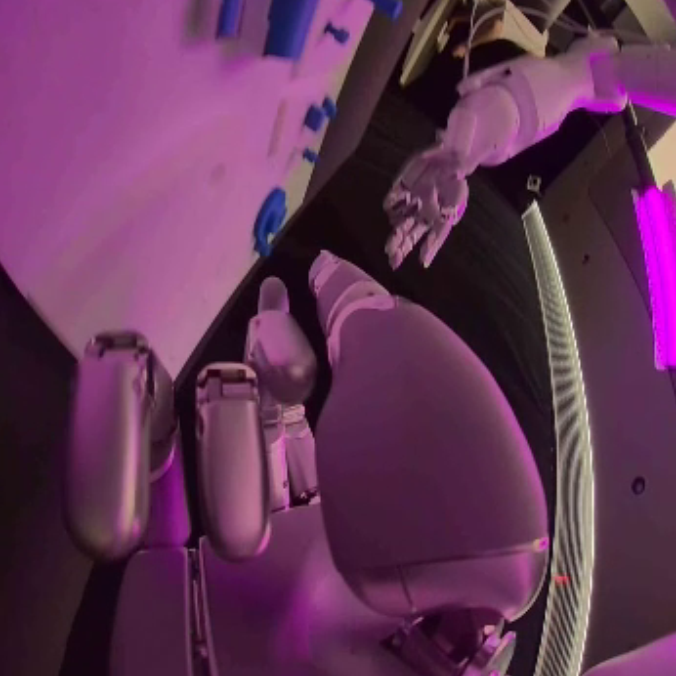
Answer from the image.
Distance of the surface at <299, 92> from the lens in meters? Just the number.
0.209
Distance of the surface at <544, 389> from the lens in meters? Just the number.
1.555
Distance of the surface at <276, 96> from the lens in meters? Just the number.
0.181
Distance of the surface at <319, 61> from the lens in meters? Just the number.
0.199
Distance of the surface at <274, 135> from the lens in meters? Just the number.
0.219
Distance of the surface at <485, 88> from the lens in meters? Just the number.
0.257
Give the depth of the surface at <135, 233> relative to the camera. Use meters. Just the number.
0.119
